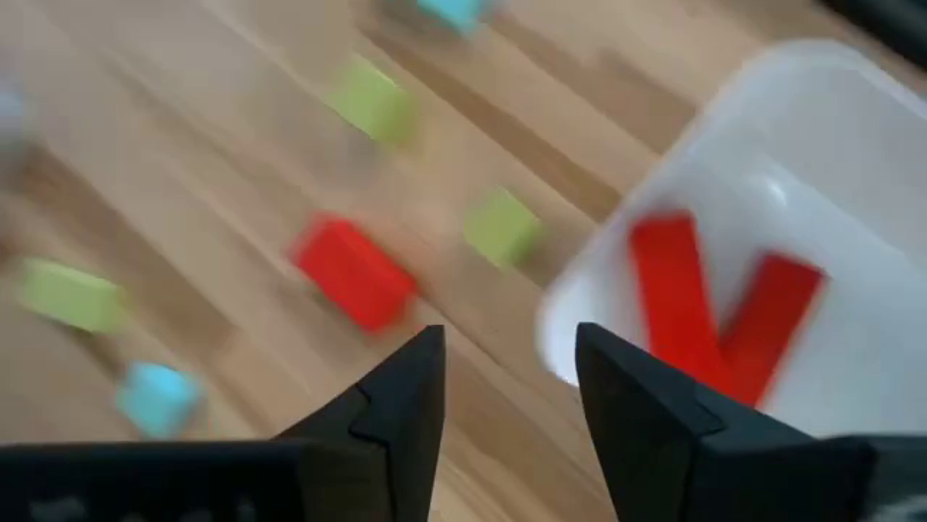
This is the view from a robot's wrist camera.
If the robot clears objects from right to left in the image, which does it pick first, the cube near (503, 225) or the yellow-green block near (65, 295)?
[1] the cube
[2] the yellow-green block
1
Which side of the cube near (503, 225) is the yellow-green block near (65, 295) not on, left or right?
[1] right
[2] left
1
